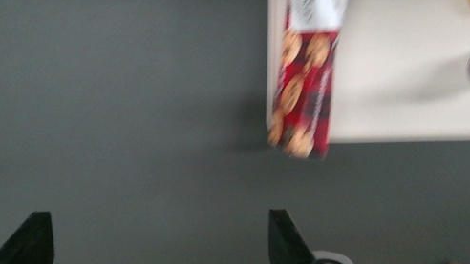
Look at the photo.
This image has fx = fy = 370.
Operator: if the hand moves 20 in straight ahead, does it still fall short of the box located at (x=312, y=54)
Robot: No.
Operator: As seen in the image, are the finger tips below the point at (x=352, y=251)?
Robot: No.
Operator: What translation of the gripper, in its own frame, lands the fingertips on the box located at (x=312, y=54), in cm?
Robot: Right 16.5 cm, up 5.2 cm, forward 28.5 cm.
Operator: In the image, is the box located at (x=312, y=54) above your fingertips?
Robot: Yes.
